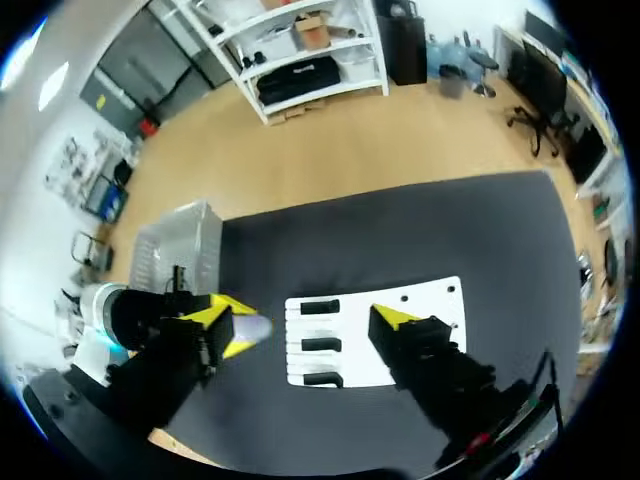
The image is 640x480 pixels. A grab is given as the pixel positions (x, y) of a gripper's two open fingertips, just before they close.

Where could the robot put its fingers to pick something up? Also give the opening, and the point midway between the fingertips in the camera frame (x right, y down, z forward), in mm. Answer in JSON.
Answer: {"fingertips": [[325, 366], [326, 389]], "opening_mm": 42, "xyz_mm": [29, 231, 279]}

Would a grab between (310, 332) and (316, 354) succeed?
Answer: Yes

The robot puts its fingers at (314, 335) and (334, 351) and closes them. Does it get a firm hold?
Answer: No

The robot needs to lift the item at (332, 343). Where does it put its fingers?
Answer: [[323, 330], [324, 355]]

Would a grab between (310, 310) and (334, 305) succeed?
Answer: No

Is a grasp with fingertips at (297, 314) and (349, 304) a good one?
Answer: Yes

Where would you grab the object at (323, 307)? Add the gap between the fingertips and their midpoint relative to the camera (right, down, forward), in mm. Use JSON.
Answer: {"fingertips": [[321, 296], [323, 320]], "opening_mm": 40, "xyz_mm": [24, 121, 327]}

